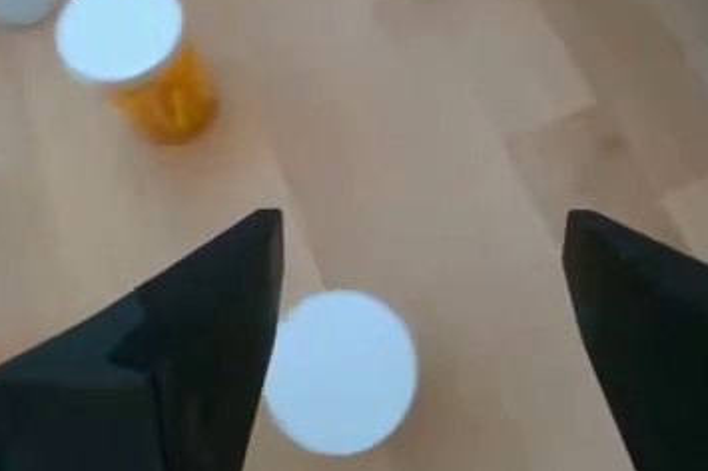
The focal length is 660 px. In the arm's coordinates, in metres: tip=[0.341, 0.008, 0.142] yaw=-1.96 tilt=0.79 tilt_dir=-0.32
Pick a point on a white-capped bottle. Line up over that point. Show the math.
White-capped bottle: at (338, 372)
Going straight down, the gripper lands at: (424, 360)
Error right in the picture ≈ -0.025 m
Error up in the picture ≈ -0.010 m
Picture right, in the arm's axes = (cos(yaw), sin(yaw)) = (cos(-1.96), sin(-1.96)) = (-0.379, -0.925)
Picture up, in the arm's axes = (-sin(yaw), cos(yaw)) = (0.925, -0.379)
Move = error right * picture right + error up * picture up = -0.025 * (-0.379, -0.925) + (-0.010) * (0.925, -0.379) = (0.000, 0.027) m
New position = tip + move = (0.341, 0.008) + (0.000, 0.027) = (0.341, 0.035) m
Distance to move = sqrt(0.000^2 + 0.027^2) = 0.027 m
Lined up already (within 0.02 m)? 0.027 >= 0.02, so no
